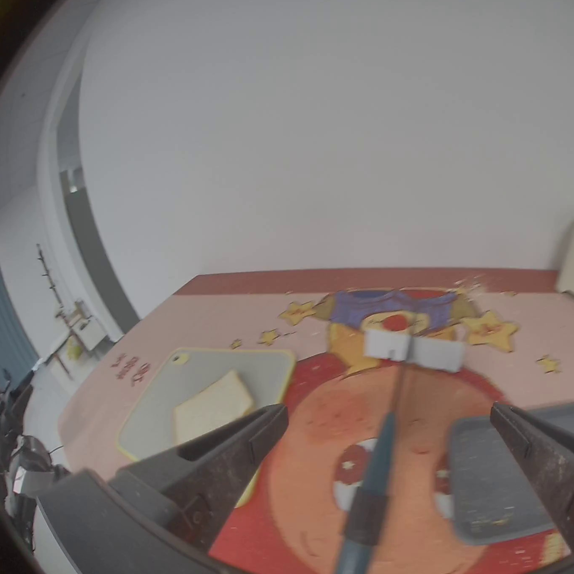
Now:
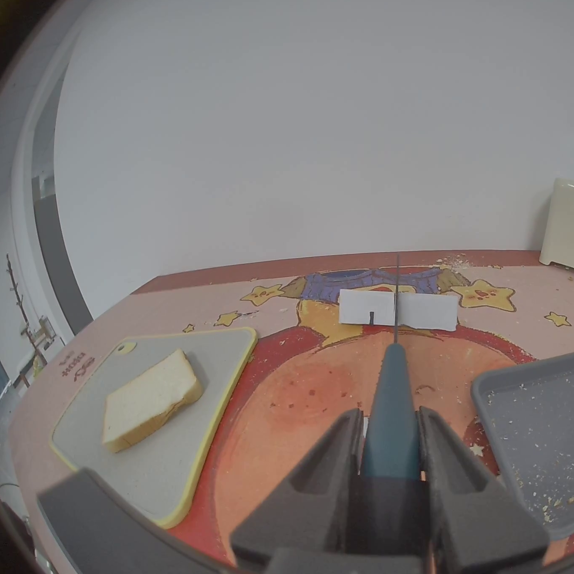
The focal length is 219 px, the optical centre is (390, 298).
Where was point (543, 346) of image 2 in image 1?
[524, 394]
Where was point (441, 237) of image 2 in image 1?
[462, 256]
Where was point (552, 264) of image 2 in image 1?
[566, 293]
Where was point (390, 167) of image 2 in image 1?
[413, 189]
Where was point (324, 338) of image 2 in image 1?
[349, 366]
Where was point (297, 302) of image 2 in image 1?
[328, 325]
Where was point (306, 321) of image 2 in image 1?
[335, 346]
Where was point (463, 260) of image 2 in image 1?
[480, 283]
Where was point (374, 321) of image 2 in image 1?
[391, 358]
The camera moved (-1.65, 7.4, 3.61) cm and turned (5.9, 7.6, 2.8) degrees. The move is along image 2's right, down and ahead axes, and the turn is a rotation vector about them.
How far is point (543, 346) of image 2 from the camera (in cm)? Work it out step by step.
In image 1: (524, 394)
Lens distortion: too large to triangulate
Depth by eye ≈ 17.2 cm
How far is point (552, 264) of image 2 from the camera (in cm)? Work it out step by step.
In image 1: (566, 293)
Lens distortion: too large to triangulate
Depth by eye ≈ 35.1 cm
